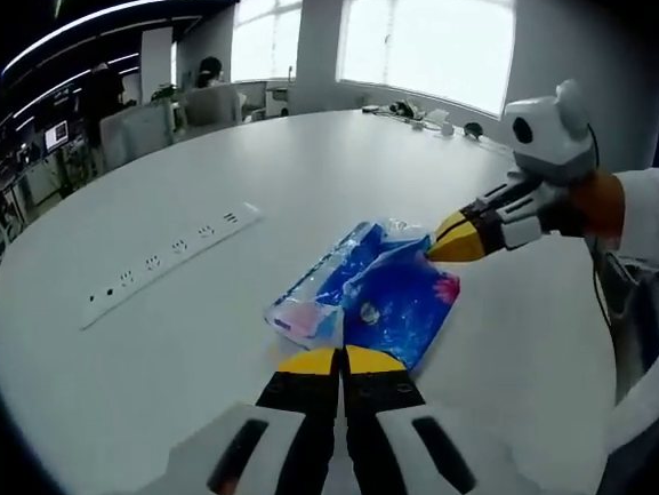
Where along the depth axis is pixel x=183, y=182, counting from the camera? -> 40.5 cm
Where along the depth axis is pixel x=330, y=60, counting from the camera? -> 205.6 cm
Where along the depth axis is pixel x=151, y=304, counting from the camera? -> 19.3 cm
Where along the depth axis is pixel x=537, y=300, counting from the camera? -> 22.0 cm
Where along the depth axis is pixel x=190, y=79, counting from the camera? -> 371.1 cm
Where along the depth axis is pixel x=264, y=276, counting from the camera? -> 24.0 cm
